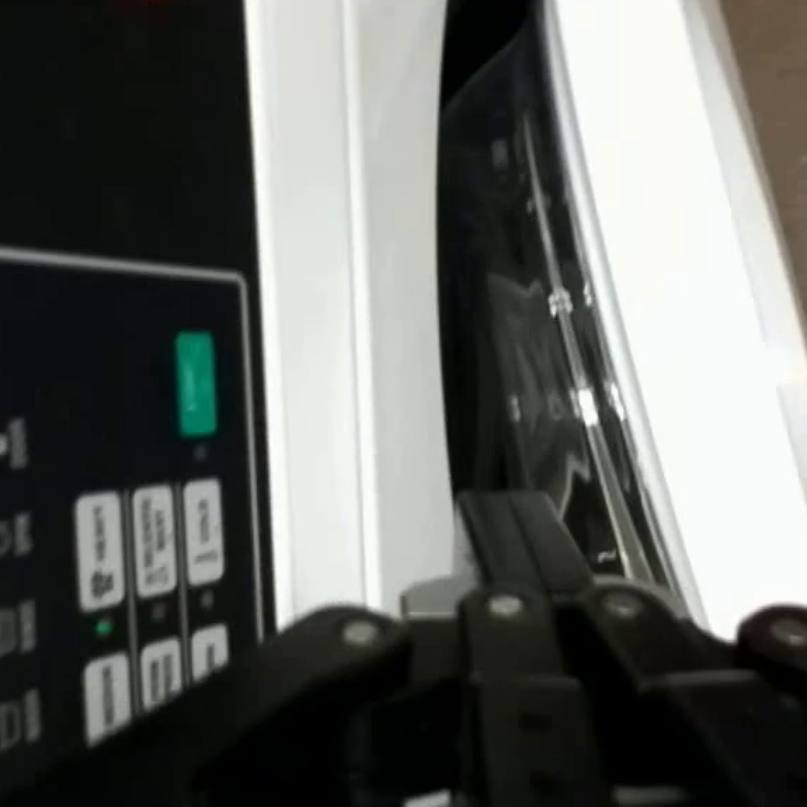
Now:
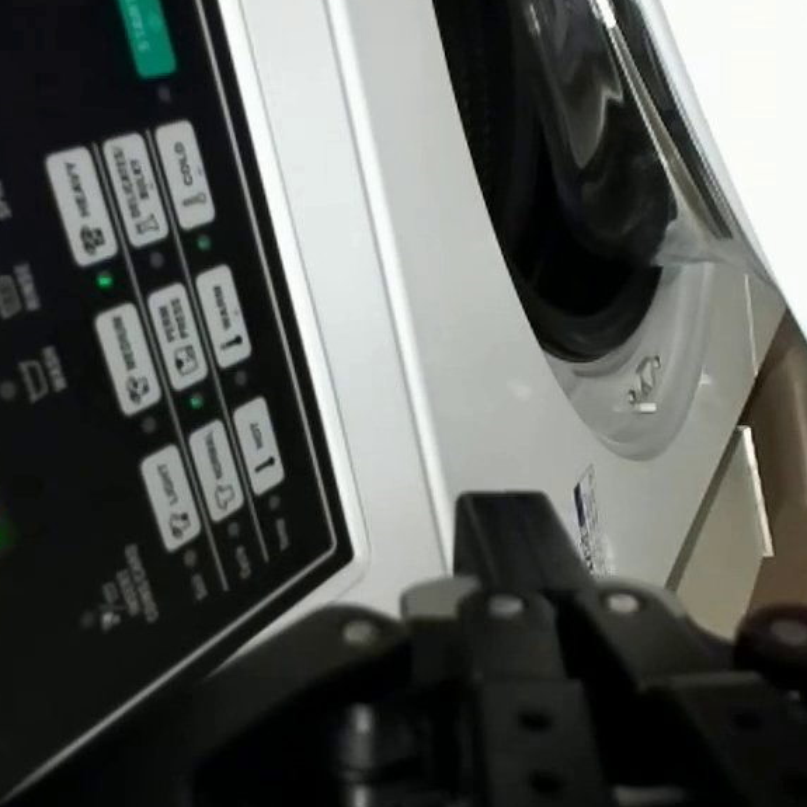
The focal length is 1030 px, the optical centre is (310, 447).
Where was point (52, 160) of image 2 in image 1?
[82, 502]
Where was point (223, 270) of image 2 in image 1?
[220, 629]
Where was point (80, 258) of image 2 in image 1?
[85, 602]
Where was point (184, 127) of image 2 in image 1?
[212, 485]
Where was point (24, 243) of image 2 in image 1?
[35, 580]
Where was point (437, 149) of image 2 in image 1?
[429, 532]
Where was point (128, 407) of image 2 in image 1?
hidden
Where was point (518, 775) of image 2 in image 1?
on the gripper
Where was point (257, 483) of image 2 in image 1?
out of view
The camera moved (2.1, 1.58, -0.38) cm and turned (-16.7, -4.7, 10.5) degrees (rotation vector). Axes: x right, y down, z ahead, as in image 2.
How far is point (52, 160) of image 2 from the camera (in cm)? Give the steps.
Match in image 1: (82, 502)
Lens distortion: small
Without the rotation = (82, 502) rotated by (16.7, 4.7, -10.5) degrees = (151, 234)
Parallax in x = 151 - 52 = 99 px
Pixels from centre = 151 - 310 = -159 px
Depth = (focal length * move right - pixels from centre * move ahead) / parallax = (1030 * 2.1 - (-159) * (-0.38)) / 99 = (2163 - 60.42) / 99 = 2102.58 / 99 = 21.2 cm
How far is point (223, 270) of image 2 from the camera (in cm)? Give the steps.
Match in image 1: (220, 629)
Lens distortion: small
Without the rotation = (220, 629) rotated by (16.7, 4.7, -10.5) degrees = (312, 333)
Parallax in x = 312 - 223 = 89 px
Pixels from centre = 312 - 310 = 2 px
Depth = (focal length * move right - pixels from centre * move ahead) / parallax = (1030 * 2.1 - 2 * (-0.38)) / 89 = (2163 - (-0.76)) / 89 = 2163.76 / 89 = 24.3 cm
